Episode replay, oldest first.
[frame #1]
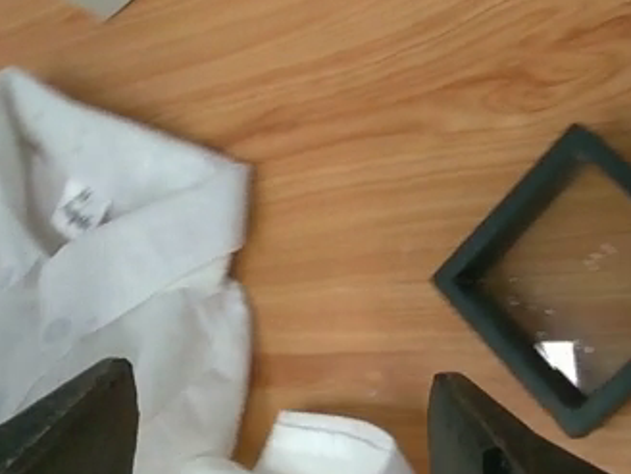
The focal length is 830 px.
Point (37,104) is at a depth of 15 in.
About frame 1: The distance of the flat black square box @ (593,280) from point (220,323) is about 6 in.
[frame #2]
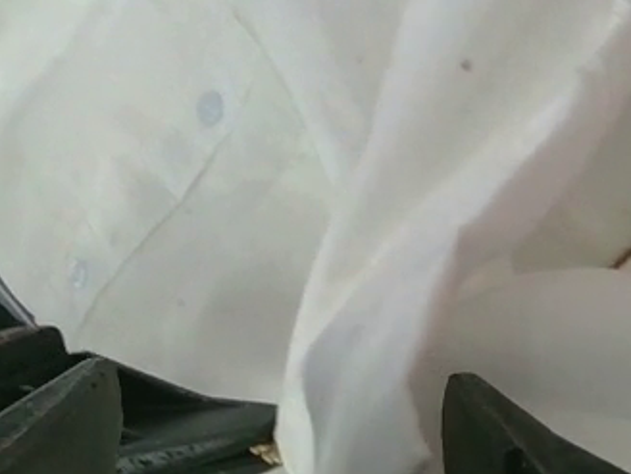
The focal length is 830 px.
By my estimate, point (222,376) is 11 in from the camera.
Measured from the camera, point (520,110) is 6 in away.
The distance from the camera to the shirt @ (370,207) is 7 in.
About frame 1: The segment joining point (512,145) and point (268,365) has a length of 5 in.
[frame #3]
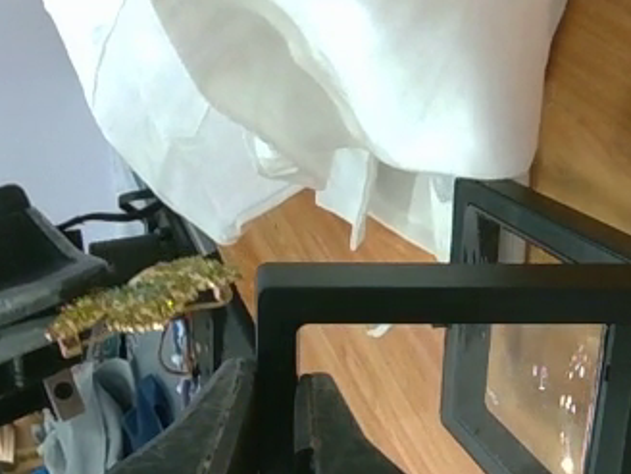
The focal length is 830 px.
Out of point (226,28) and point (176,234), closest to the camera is point (226,28).
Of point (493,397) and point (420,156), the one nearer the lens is point (420,156).
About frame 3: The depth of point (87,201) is 36 in.
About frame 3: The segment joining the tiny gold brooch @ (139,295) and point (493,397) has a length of 4 in.
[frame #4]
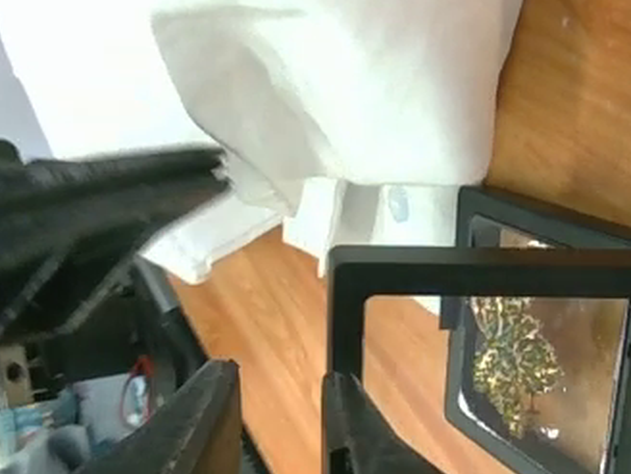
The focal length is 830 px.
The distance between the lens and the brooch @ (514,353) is 8 in.
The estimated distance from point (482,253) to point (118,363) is 19 in.
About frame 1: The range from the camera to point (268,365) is 13 in.
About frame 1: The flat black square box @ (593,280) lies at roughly 10 in from the camera.
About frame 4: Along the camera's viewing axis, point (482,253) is 7 in out.
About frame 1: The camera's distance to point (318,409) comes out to 13 in.
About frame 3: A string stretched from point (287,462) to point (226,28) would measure 3 in.
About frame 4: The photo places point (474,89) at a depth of 7 in.
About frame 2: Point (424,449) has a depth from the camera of 6 in.
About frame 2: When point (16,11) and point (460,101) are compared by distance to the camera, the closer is point (460,101).
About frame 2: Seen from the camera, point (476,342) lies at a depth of 7 in.
